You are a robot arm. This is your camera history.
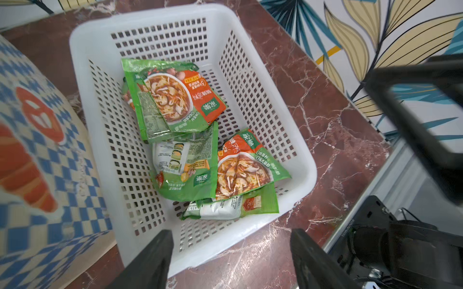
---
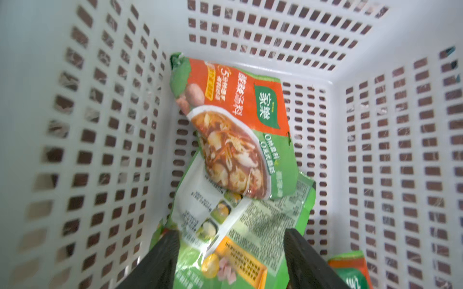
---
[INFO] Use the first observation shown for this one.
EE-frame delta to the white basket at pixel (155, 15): 5.0 in to the left, 5.8 in up and 10.7 in forward
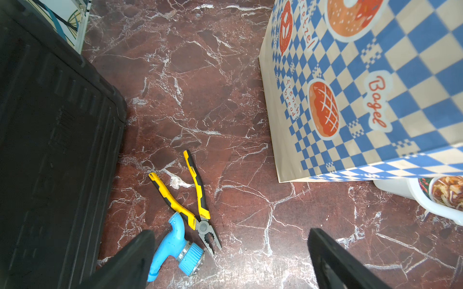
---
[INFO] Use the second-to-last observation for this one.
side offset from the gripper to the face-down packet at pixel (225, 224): 0.2 in to the left
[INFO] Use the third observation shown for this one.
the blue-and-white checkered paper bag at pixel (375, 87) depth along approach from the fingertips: 1.7 in
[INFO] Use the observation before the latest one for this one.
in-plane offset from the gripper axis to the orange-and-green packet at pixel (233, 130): 0.1 in to the right and 1.3 in up
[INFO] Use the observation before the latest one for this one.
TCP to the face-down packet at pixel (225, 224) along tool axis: 1.3 in
